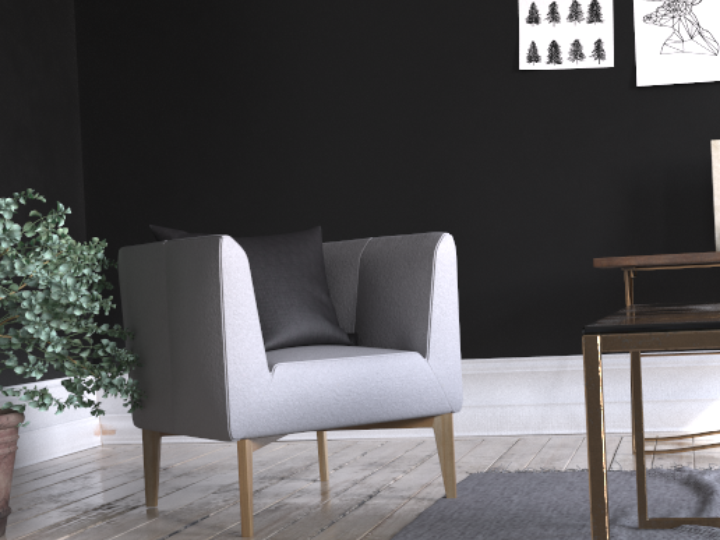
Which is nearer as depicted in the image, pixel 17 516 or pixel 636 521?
pixel 636 521

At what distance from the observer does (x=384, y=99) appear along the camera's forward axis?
5367 millimetres

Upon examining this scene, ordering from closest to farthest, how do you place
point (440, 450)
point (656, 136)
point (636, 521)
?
point (636, 521) < point (440, 450) < point (656, 136)

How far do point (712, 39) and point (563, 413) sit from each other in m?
1.65

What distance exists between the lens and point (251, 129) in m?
5.52

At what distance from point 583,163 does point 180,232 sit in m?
2.07

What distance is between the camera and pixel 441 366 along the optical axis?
3.63m

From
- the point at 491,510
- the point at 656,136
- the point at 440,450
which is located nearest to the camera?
the point at 491,510

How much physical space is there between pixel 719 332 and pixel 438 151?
3743 millimetres

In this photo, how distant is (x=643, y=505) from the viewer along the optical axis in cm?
302

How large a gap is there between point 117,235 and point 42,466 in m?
1.18

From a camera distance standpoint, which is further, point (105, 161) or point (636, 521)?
point (105, 161)

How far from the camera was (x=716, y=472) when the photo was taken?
3.80m

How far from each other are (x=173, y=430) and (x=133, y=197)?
231 centimetres

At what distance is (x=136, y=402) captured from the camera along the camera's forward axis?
3.69m

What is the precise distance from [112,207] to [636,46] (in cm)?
243

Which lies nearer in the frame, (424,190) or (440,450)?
(440,450)

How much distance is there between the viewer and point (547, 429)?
16.8 feet

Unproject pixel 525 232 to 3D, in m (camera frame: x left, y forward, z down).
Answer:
(-0.70, 5.20, -0.16)

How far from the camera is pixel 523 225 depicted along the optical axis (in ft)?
17.1

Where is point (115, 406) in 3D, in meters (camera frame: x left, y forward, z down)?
(1.11, 5.66, 0.62)

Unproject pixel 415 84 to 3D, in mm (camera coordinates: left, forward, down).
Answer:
(-238, 5334, -795)

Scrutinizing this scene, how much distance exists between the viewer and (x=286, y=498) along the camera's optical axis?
12.6 feet
